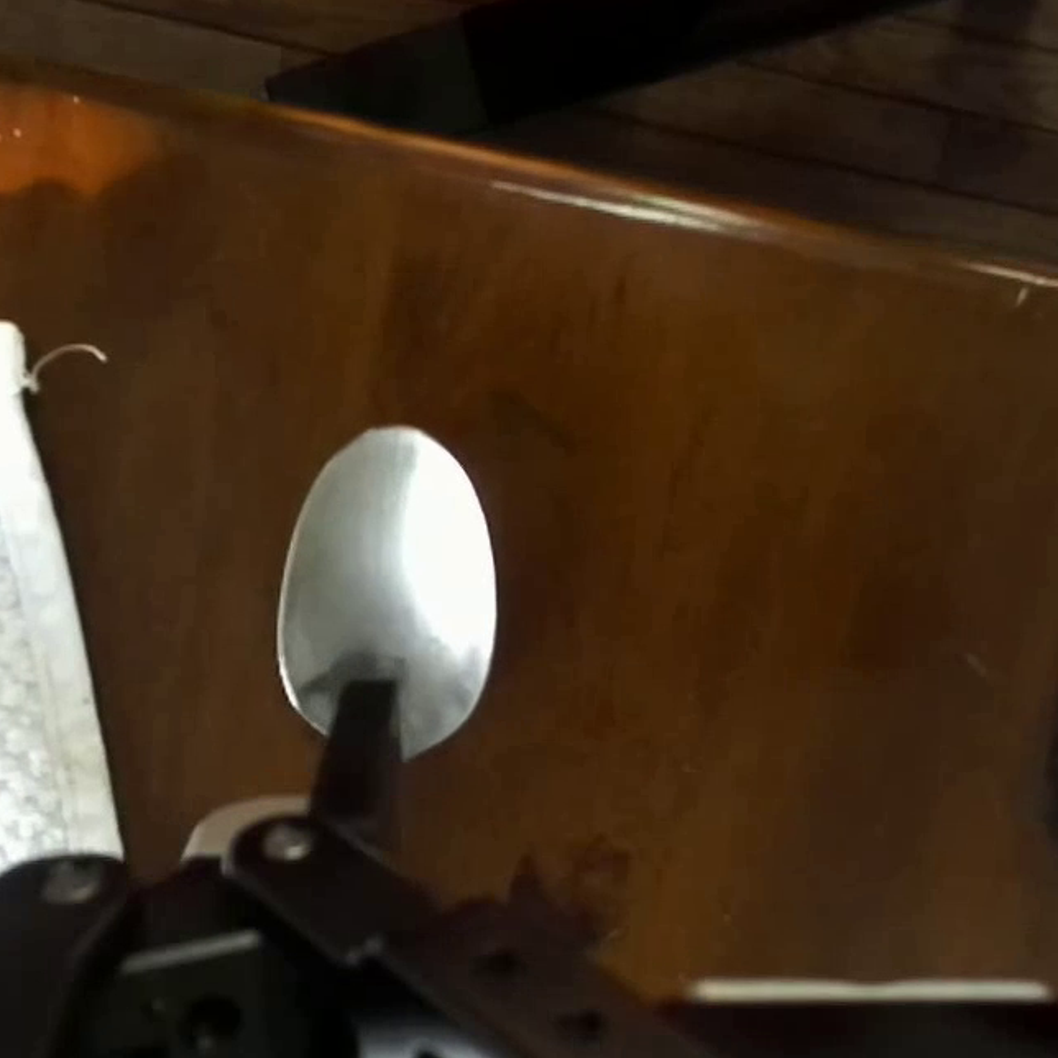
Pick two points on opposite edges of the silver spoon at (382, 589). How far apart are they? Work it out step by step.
True span ~ 3.4 cm
Opposite edges: (283, 576), (497, 604)
Apparent span = sqrt((497 - 283)**2 + (604 - 576)**2) = 216 px
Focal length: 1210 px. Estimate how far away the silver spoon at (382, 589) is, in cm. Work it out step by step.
Depth = focal length * true span / apparent span = 1210 * 3.4 / 216 = 19.0 cm
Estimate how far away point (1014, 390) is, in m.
0.192
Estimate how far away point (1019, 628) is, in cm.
19.9
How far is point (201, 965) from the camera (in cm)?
11.1
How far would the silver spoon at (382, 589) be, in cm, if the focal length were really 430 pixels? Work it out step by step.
Depth = focal length * true span / apparent span = 430 * 3.4 / 216 = 6.8 cm
